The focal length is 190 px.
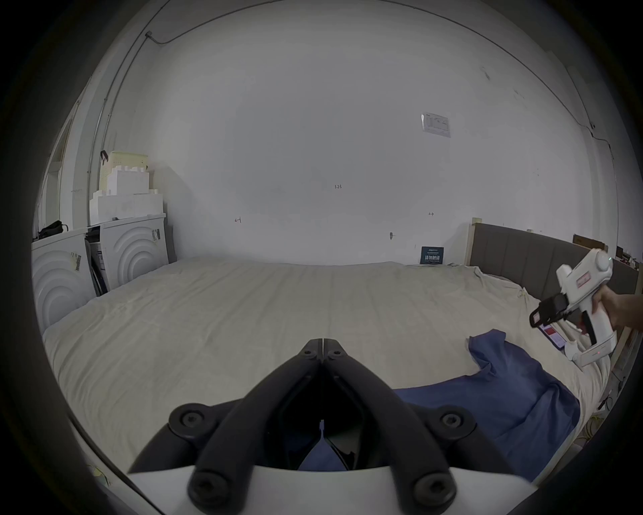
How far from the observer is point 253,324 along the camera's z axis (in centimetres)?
49.0

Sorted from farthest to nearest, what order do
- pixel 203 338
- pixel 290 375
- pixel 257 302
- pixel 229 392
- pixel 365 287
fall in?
pixel 365 287, pixel 257 302, pixel 203 338, pixel 229 392, pixel 290 375

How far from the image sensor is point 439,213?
3.522 ft

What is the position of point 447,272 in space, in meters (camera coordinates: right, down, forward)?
(0.713, 0.080, 0.926)

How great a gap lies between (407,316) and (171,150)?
6.051 ft

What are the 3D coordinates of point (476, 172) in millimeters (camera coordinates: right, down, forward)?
(1102, -615, 975)

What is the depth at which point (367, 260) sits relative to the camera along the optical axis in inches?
46.01

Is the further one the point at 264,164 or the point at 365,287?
the point at 264,164

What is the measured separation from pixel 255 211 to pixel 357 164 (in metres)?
0.691

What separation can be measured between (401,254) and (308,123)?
1013 millimetres

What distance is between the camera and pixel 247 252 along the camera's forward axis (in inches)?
46.97

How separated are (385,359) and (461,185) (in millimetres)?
1265

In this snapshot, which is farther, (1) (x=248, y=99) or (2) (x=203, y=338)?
(1) (x=248, y=99)

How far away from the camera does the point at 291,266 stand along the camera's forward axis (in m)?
1.054

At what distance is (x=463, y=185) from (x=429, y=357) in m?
1.220

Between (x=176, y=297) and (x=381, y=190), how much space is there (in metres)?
1.176

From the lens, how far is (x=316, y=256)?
117.6 centimetres

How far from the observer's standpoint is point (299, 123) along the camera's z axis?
97.8cm

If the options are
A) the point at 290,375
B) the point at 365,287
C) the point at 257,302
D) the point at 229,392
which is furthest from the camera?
the point at 365,287

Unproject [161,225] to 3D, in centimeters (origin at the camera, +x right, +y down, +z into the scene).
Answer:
(-114.6, -23.4, 102.1)

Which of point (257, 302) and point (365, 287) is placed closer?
point (257, 302)

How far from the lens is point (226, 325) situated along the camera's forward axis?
46.9 cm

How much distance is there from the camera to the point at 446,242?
1.112 meters
